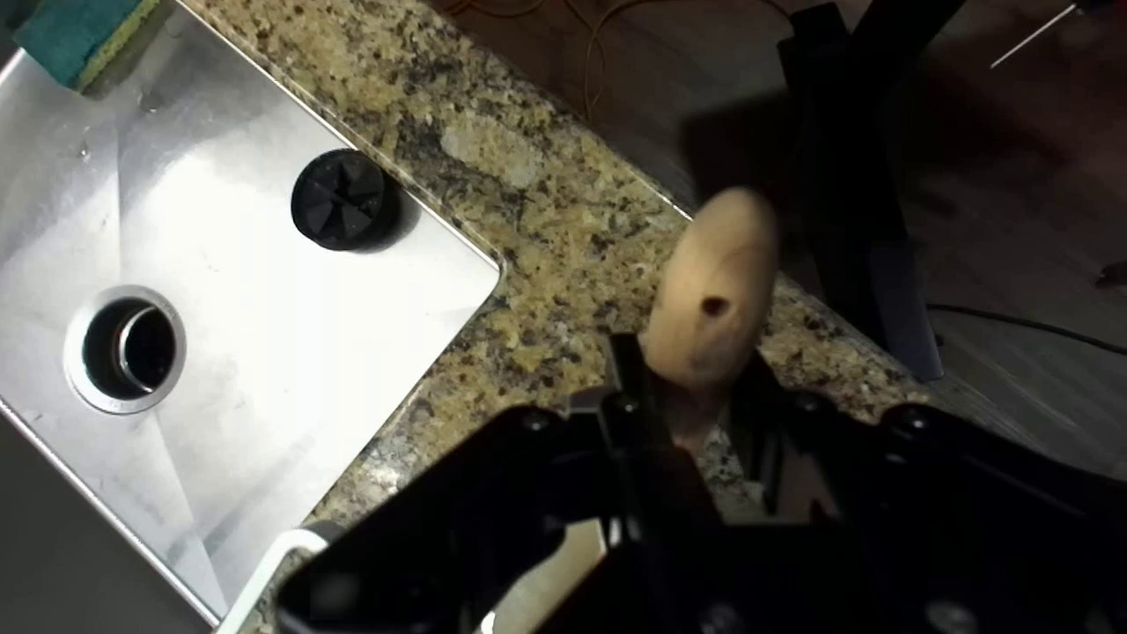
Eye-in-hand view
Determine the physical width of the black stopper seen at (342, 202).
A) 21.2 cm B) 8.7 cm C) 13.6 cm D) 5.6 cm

B) 8.7 cm

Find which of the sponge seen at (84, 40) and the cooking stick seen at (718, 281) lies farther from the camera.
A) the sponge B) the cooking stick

A) the sponge

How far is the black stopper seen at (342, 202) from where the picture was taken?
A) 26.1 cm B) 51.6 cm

B) 51.6 cm

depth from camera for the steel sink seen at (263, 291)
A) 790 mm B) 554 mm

B) 554 mm

